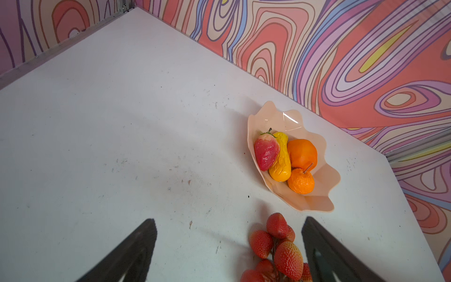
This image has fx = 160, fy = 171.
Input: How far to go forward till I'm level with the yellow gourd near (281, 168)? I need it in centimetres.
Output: 21.2 centimetres.
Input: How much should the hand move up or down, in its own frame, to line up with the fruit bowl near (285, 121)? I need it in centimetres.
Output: Down: 6.7 centimetres.
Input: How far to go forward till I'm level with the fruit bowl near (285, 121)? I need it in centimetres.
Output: 33.9 centimetres.
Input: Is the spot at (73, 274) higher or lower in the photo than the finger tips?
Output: Lower.
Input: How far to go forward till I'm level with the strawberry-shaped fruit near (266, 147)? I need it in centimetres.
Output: 22.1 centimetres.
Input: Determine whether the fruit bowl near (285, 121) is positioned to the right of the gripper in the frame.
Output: Yes.
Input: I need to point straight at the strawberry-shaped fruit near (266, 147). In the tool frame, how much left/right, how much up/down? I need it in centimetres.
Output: Right: 8.7 centimetres, down: 7.3 centimetres.
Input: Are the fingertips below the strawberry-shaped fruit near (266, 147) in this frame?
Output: Yes.
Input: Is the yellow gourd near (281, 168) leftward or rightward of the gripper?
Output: Right.
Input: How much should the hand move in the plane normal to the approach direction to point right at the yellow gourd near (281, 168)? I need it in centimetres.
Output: Right: 12.0 centimetres, down: 11.8 centimetres.
